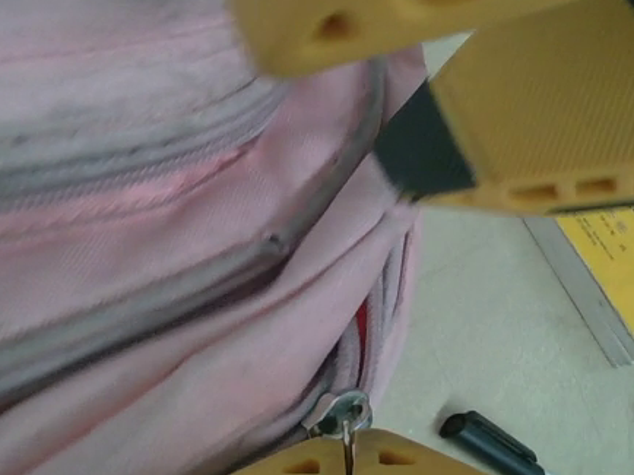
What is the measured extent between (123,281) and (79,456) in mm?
46

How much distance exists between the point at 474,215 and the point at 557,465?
10.9 cm

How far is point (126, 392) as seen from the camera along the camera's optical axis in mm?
141

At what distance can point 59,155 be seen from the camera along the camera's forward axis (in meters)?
0.161

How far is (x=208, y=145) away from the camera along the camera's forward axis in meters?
0.179

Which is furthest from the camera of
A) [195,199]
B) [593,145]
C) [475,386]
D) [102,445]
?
[475,386]

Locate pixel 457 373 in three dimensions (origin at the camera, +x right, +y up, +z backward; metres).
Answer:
(0.055, -0.053, -0.219)

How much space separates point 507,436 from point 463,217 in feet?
0.307

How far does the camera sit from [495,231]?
0.254 m

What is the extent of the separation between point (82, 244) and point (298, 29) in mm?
118

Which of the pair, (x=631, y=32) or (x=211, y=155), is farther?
(x=211, y=155)

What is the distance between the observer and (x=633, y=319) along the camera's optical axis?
0.792 feet

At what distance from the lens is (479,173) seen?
11.1 cm

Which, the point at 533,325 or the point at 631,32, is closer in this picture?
the point at 631,32

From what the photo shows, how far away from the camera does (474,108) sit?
4.54 inches

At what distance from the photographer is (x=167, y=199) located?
0.173m

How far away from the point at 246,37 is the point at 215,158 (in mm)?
115

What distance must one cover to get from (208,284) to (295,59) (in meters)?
0.106

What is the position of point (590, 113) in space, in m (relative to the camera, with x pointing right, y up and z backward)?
(0.052, 0.023, -0.105)

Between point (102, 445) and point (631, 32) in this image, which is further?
point (102, 445)

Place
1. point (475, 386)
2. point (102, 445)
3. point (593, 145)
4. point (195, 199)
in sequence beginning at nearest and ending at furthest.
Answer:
point (593, 145) → point (102, 445) → point (195, 199) → point (475, 386)

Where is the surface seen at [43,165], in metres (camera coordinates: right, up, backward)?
(-0.075, 0.020, -0.159)

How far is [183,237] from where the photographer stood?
6.51 inches
